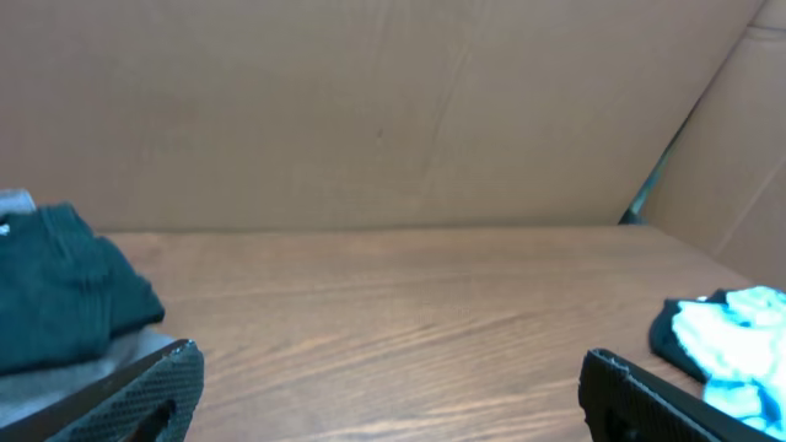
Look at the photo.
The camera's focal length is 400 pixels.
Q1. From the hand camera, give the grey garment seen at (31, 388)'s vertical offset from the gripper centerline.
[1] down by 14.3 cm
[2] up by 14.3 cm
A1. [1] down by 14.3 cm

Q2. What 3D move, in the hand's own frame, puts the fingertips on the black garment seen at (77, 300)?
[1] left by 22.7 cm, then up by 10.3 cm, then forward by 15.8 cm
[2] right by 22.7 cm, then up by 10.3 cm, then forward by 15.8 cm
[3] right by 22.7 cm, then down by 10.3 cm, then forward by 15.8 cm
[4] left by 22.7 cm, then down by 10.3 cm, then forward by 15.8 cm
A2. [4] left by 22.7 cm, then down by 10.3 cm, then forward by 15.8 cm

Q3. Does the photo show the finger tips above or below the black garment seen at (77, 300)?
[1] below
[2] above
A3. [1] below

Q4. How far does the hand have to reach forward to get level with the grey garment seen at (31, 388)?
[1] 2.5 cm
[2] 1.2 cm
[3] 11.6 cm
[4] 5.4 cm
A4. [3] 11.6 cm

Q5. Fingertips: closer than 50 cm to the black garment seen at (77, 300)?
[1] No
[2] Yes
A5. [2] Yes

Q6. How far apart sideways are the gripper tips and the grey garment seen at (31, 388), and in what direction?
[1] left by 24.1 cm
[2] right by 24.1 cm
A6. [1] left by 24.1 cm

